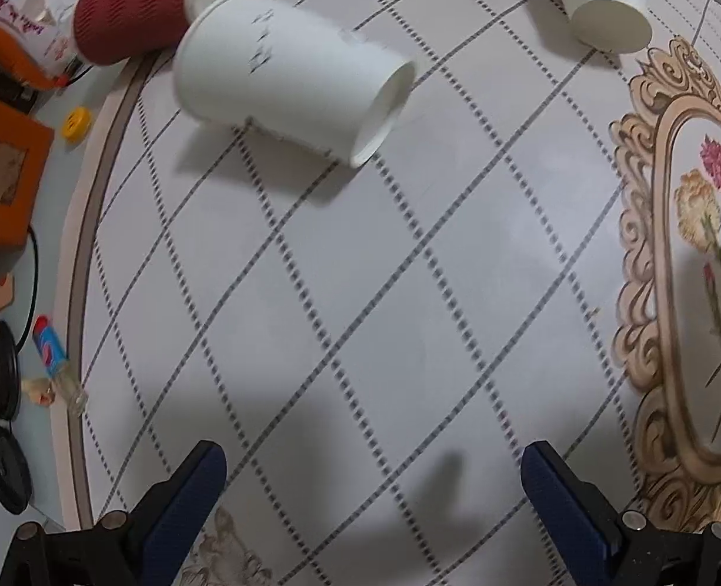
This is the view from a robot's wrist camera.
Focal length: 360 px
[request] I want the one farther from the camera, the point at (311, 467) or the point at (101, 103).
[reply] The point at (101, 103)
[request] If I'm looking through this camera, how far away is the point at (601, 111)?
[reply] 15.2 centimeters
[request] What distance separates the point at (166, 415) from the camera?
[reply] 16.7 centimeters
[request] What is the depth value of the point at (514, 86)?
[reply] 16.0 centimeters
[request] The point at (124, 348) — depth?
[reply] 17.6 centimeters
[request] What distance separates the point at (124, 348) from the point at (311, 467)?
[reply] 12.7 centimeters
[request] Tell me how far into the scene the point at (381, 72) sits, measured from the camera.
[reply] 11.5 centimeters
[request] If I drew a straight line from the point at (514, 86) to the point at (601, 111), how long would it be?
[reply] 5.4 centimeters
